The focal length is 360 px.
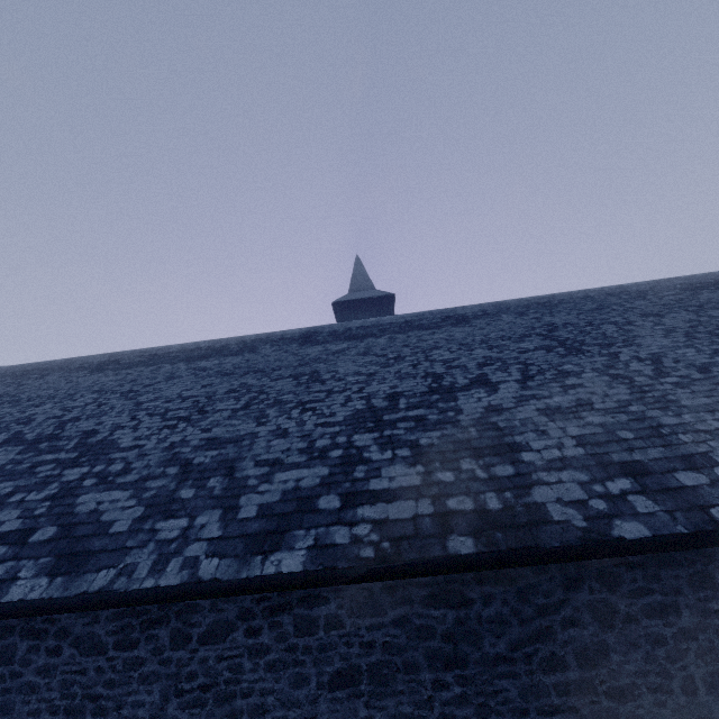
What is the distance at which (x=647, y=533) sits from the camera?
4281mm

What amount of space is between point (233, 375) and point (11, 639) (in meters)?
6.60

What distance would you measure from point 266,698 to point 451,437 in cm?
429

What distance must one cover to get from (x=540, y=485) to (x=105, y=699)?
20.2ft

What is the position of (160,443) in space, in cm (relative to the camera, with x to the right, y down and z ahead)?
(-418, 175, 753)

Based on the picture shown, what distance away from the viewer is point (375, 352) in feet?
34.3

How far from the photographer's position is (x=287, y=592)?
14.9 feet

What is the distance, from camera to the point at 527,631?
4.20 metres

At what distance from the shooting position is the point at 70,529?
5574 millimetres

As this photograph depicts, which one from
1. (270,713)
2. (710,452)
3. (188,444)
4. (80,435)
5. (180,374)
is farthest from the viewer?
(180,374)

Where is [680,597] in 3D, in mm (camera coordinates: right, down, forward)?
(3733, 2765, 4184)

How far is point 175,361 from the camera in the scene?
475 inches

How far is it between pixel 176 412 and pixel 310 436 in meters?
3.84

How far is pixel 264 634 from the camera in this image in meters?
4.40

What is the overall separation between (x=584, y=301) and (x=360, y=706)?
12002mm

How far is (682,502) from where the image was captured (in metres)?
4.60

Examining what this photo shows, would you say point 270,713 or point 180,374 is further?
point 180,374

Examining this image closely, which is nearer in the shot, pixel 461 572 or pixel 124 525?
pixel 461 572

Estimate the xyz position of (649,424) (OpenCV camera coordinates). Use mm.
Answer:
(4812, 1070, 5957)

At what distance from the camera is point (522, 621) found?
13.9 ft

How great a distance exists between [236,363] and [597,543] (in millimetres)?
9854

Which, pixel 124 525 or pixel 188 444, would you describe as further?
pixel 188 444

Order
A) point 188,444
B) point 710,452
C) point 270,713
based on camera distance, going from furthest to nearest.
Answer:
1. point 188,444
2. point 710,452
3. point 270,713
